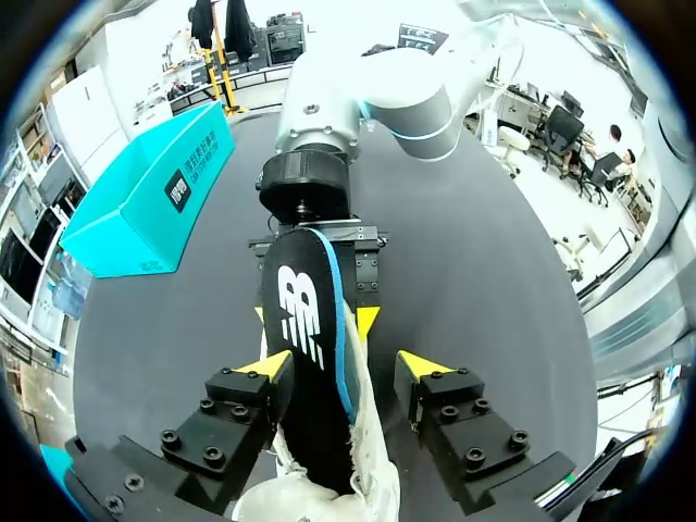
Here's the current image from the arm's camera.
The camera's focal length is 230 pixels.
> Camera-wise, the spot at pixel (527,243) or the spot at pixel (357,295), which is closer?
spot at pixel (357,295)
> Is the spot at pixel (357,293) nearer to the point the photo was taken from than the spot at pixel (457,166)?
yes
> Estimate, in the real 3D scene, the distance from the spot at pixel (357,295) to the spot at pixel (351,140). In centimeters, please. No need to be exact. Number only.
16
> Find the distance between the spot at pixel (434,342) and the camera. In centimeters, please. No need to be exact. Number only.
23
